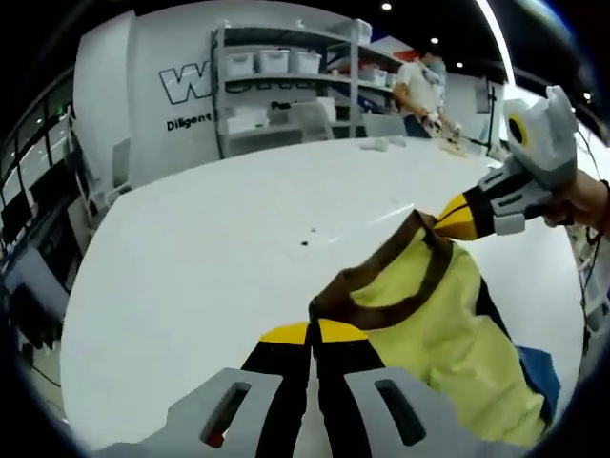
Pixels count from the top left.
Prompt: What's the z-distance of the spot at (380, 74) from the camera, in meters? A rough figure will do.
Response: Looks like 2.07 meters.

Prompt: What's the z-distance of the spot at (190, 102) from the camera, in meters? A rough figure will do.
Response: Looks like 1.59 meters.

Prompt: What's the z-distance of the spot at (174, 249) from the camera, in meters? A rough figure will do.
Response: Looks like 0.28 meters.

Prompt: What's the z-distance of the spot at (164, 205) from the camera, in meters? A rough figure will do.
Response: Looks like 0.41 meters.

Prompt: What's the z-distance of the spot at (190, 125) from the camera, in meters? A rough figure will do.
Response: Looks like 1.72 meters.

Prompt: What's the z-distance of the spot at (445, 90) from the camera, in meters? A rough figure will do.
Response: Looks like 3.23 meters.

